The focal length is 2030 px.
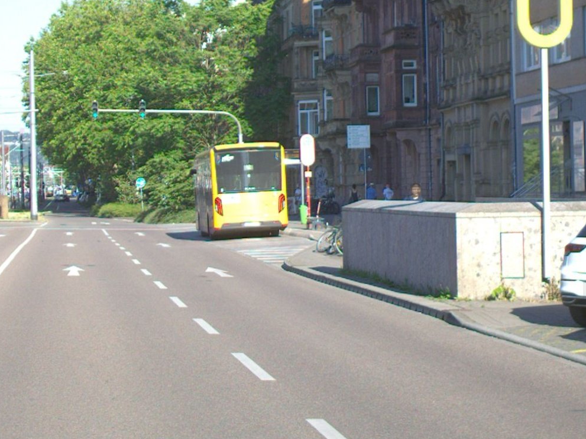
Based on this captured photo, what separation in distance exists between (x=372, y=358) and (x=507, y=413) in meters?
4.87

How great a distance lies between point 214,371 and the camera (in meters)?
17.6

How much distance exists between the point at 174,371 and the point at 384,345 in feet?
12.7

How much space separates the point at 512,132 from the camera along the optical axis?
7808 centimetres

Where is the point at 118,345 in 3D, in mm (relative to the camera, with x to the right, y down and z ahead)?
(-1766, 1264, 20491)

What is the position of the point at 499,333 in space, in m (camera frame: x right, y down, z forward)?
(2.32, 1.28, 22.90)

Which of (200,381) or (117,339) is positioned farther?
(117,339)

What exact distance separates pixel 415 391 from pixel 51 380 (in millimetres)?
3022

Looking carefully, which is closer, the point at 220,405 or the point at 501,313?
the point at 220,405

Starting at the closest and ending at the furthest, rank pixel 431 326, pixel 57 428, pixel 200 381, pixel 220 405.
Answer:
pixel 57 428, pixel 220 405, pixel 200 381, pixel 431 326

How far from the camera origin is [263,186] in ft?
226

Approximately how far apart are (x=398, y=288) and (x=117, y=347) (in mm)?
11645

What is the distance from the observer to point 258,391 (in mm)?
15808

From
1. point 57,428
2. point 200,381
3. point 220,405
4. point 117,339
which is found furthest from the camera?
point 117,339

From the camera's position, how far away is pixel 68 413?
1410 centimetres

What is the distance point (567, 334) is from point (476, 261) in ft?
17.1

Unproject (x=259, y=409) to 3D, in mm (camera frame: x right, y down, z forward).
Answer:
(-241, 1359, 14650)

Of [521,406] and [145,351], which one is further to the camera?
[145,351]

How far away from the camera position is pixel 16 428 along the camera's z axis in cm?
1326

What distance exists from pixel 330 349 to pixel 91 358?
271 cm

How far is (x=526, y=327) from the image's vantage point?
76.5ft

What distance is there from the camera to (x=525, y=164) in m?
76.4

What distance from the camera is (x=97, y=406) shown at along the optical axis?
14648 millimetres
